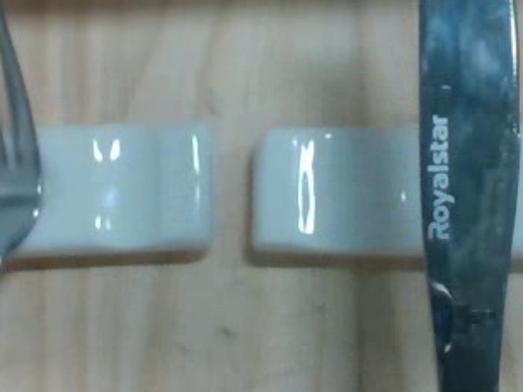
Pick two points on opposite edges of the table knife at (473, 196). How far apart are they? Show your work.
Physical size ≈ 1.5 cm
Edges: (421, 196), (517, 196)
Size in the image = 517 - 421 = 96 px
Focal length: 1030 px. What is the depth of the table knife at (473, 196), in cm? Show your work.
Distance from the camera = focal length × physical size / size in the image = 1030 × 1.5 / 96 = 16.1 cm
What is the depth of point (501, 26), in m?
0.17
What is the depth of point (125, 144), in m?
0.27
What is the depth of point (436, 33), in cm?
16.6
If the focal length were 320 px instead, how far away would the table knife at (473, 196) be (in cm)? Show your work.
Distance from the camera = focal length × physical size / size in the image = 320 × 1.5 / 96 = 5.0 cm
